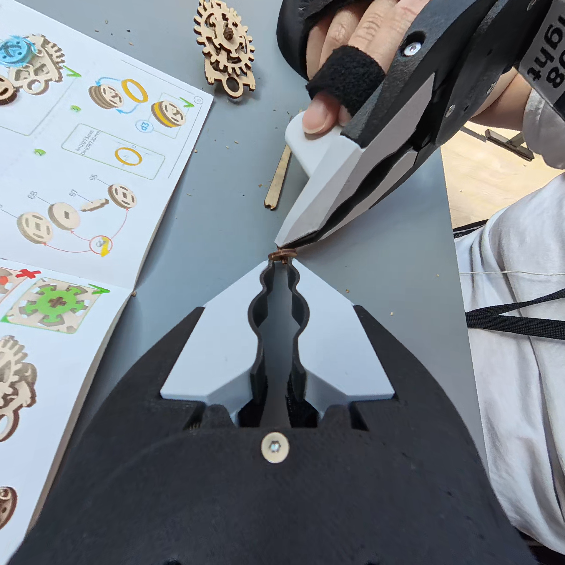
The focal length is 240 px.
Q1. Is the separation between the small wooden disc near (282,253) and the camera under 4 inches?
[A] No [B] Yes
A1. A

Q2. The grey desk near (382,275) — depth?
[A] 4.6 inches [B] 7.5 inches [C] 2.9 inches [D] 12.0 inches
A2. B

Q3. For the log: distance between the spot at (167,94) and the small wooden disc near (282,253)?
[A] 8.9 inches [B] 5.4 inches
A3. B

Q4. I'd like the distance from the camera to the open instruction booklet near (91,183).
[A] 9.7 inches [B] 5.1 inches [C] 18.5 inches [D] 35.1 inches
A4. B

Q5. Determine the distance from the open instruction booklet near (91,183) to the grey desk near (382,275).
[A] 7.9 inches [B] 3.8 inches [C] 1.9 inches
A5. A

Q6. For the gear assembly near (226,48) and the spot at (371,90), whose distance to the camera is larger?
[A] the spot at (371,90) [B] the gear assembly near (226,48)
A6. B

